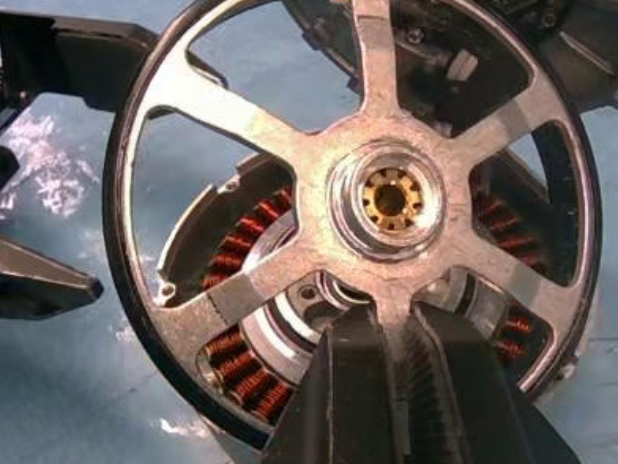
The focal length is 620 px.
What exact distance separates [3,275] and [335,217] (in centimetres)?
7.9

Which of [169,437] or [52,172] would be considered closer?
[169,437]

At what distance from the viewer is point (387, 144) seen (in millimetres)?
97

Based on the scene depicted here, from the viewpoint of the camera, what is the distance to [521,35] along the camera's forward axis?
116 millimetres

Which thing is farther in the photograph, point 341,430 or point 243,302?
point 243,302

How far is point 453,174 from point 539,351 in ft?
0.11

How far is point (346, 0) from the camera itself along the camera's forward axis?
0.10 metres

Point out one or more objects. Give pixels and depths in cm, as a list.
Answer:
- spoked rotor [357,177]: 9.5 cm

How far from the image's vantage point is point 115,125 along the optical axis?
0.306 ft

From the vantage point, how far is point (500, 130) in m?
0.10

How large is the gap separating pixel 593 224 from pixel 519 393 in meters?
0.05

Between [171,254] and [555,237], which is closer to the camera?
[555,237]

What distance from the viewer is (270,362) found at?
128 millimetres

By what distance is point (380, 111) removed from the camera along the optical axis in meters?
0.10

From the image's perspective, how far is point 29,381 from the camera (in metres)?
0.17

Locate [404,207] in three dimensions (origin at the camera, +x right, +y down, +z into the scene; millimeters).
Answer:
(15, -4, 97)

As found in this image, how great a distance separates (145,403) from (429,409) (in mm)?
104

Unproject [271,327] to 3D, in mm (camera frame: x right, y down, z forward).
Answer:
(-8, 20, 133)
